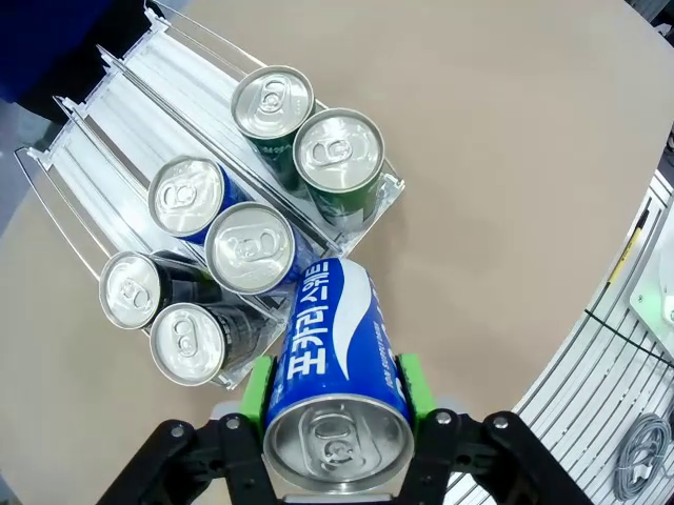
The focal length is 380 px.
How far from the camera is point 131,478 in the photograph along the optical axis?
0.08m

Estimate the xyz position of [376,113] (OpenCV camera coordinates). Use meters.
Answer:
(0.037, -0.142, 0.358)

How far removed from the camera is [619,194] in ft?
1.11

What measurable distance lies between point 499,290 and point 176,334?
279 millimetres

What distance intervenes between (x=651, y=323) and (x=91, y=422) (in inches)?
30.50

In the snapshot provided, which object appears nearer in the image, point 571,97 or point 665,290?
point 571,97

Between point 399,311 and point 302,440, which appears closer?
point 302,440

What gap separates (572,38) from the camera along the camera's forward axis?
36.1 cm

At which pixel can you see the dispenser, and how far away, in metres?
(111,100), 0.373 metres

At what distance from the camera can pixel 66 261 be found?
1.179ft

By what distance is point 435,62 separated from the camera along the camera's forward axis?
0.36 meters

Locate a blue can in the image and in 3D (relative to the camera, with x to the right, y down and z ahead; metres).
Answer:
(335,367), at (-0.001, 0.035, 0.114)

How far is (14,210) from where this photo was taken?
1.221ft

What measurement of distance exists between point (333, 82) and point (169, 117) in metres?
0.18

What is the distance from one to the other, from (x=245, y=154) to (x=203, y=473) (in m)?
0.31

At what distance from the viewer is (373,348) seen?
0.13m

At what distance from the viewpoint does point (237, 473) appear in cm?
8.2

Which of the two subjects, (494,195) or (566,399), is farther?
(566,399)

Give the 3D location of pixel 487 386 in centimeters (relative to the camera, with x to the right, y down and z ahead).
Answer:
(14.0, 12.4, 32.6)
